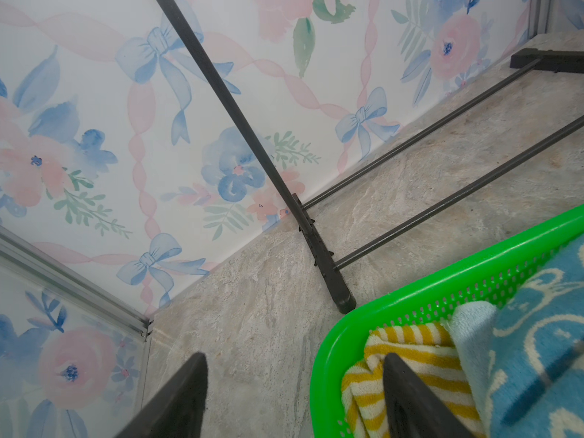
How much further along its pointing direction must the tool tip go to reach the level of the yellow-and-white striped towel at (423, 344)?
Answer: 3.5 in.
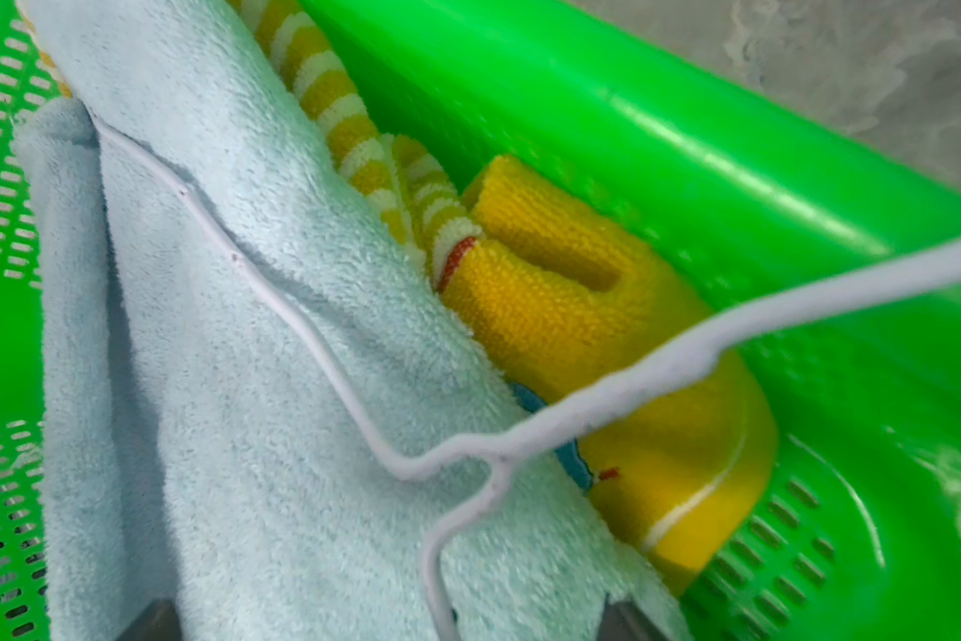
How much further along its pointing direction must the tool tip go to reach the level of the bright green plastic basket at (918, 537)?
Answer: 1.0 in.
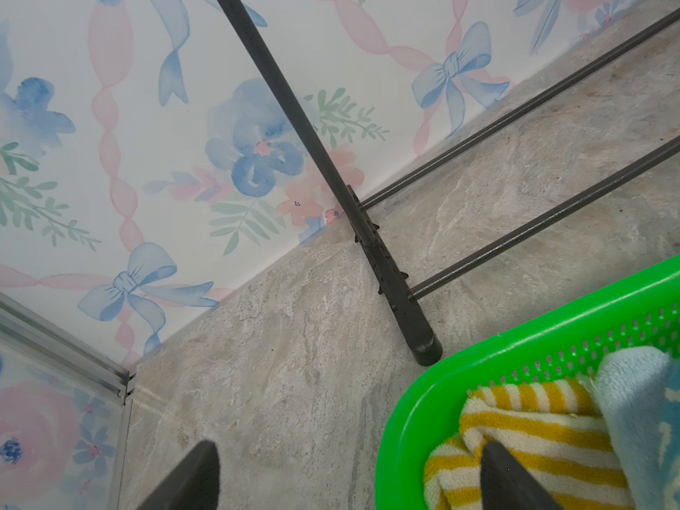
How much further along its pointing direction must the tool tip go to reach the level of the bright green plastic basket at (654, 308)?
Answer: 4.0 in.
